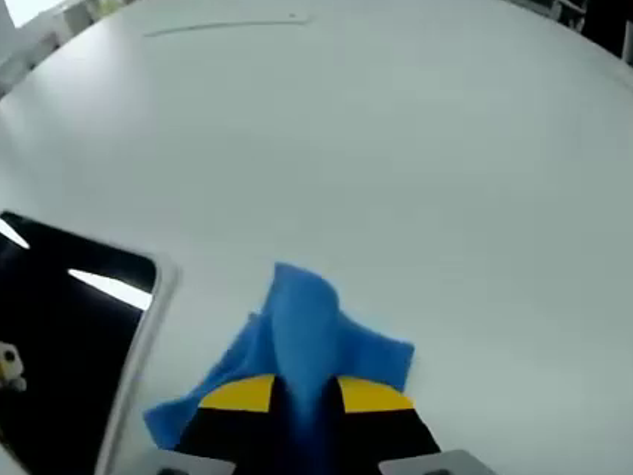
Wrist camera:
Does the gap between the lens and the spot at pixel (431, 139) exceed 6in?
Yes.
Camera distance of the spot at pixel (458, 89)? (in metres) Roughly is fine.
0.25m.
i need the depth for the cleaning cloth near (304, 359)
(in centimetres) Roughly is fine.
I'd estimate 10cm.
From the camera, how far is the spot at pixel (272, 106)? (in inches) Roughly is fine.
The spot at pixel (272, 106) sits about 9in away.
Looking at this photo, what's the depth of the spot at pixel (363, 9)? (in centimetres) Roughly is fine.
It's roughly 39cm from the lens.
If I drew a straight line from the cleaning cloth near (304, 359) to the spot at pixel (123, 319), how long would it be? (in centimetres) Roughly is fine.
Best guess: 10cm.
